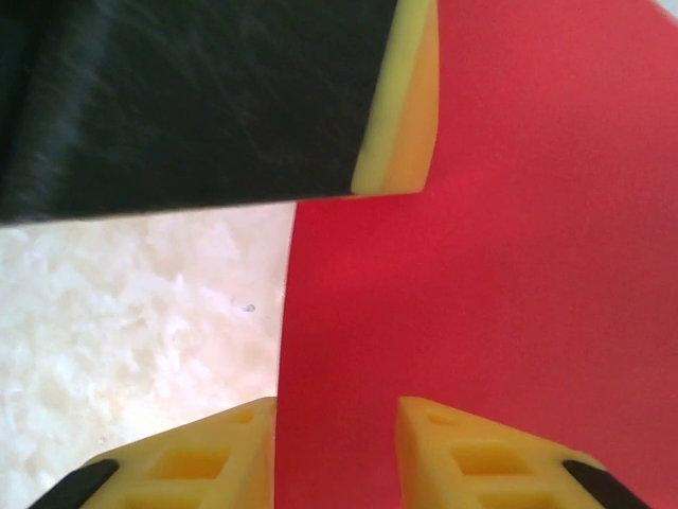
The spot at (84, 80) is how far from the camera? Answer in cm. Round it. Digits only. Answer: 4
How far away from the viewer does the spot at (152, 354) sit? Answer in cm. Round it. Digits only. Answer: 21
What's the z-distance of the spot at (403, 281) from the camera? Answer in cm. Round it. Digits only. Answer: 18
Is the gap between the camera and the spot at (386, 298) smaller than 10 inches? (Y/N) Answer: Y
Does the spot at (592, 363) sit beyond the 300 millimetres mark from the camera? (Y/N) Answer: N
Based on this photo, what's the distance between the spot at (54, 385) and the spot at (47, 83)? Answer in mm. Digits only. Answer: 247
